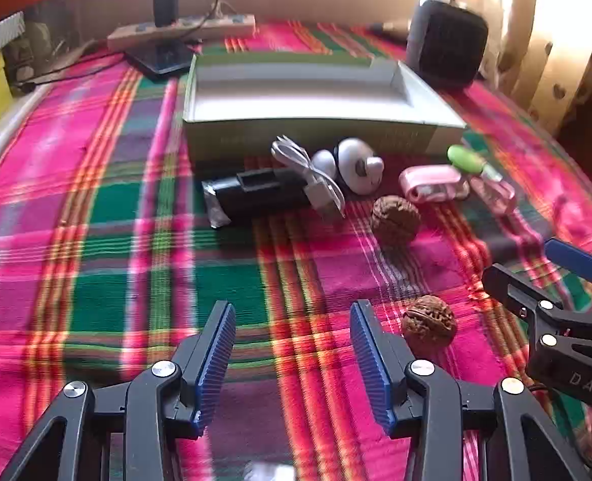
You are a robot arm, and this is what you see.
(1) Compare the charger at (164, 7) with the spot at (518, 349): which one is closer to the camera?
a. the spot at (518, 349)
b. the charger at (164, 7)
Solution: a.
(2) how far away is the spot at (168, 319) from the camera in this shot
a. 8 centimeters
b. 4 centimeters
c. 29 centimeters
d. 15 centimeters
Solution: d.
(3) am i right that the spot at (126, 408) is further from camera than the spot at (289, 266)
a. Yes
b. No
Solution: b.
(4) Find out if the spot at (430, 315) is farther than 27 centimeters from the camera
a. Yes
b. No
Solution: b.
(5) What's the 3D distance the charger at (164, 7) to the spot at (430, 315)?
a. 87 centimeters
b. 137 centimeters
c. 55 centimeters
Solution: c.
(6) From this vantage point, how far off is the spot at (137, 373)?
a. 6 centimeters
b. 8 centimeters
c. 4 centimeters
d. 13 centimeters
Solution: d.
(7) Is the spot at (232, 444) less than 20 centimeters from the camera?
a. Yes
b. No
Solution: a.
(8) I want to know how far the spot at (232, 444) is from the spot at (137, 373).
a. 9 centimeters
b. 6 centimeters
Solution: b.
